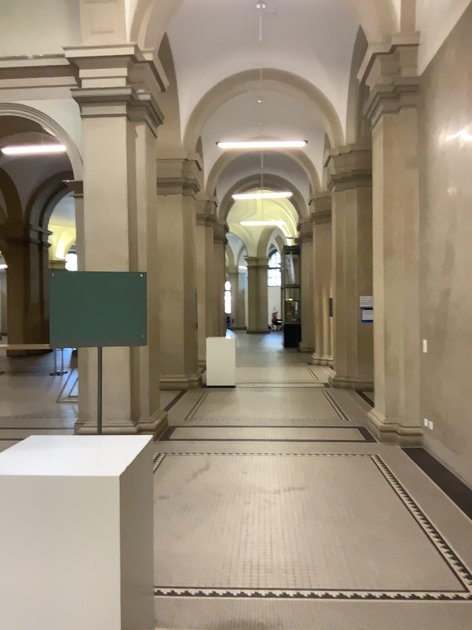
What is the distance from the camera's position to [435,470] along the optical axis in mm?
4922

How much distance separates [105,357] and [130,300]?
0.33m

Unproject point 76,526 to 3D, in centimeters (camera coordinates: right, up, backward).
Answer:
(-59, -82, -196)

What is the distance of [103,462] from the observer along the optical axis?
2084 mm

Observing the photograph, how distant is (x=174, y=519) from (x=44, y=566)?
2062mm

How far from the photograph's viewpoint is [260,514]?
402cm

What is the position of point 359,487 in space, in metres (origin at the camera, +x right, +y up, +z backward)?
(1.08, -1.56, -4.55)

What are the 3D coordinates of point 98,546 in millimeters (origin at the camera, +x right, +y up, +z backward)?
(-511, -891, -1960)

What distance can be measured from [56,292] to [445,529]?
3087 millimetres

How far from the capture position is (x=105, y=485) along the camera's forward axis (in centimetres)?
197

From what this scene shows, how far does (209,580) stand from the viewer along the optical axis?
3.06 m

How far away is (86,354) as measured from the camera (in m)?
2.77

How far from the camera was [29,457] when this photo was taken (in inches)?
83.4

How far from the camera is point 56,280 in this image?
2750mm

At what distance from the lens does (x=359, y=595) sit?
9.40ft

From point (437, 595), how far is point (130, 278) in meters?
2.41
